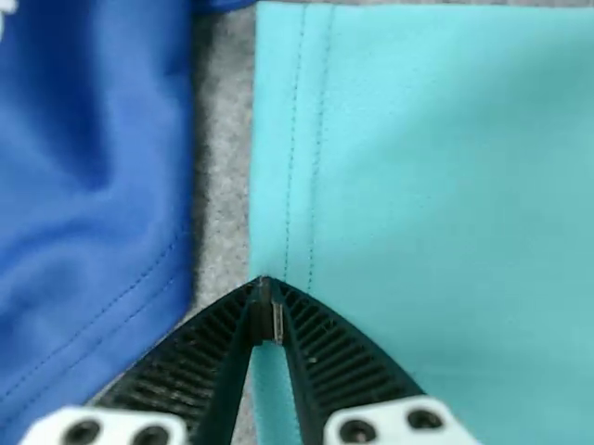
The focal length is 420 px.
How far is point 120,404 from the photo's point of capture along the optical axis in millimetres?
79

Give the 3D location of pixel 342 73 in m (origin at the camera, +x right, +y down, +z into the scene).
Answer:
(0.014, -0.038, 0.110)

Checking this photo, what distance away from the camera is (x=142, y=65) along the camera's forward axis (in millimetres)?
101

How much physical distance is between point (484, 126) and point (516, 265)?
3.9 centimetres

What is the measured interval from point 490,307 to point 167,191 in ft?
0.30

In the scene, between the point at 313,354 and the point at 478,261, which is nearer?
the point at 313,354

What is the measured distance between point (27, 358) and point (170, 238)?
5.4cm

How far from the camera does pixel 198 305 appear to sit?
0.12 meters

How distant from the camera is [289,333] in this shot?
10.1cm

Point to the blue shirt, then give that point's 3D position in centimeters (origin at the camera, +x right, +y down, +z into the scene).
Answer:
[83,184], at (-5.3, -0.9, 11.0)

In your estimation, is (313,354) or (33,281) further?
(33,281)

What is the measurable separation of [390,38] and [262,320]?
0.08 m

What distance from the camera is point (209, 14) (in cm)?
11.1

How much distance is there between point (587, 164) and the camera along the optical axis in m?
0.11

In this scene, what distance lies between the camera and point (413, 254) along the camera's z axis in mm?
117

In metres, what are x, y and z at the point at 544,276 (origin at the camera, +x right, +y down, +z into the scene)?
(0.070, 0.016, 0.115)

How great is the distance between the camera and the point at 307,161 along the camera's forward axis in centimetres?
11.3

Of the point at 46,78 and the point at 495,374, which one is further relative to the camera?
the point at 495,374

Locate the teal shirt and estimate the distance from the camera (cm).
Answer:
(445,184), 11.4 cm
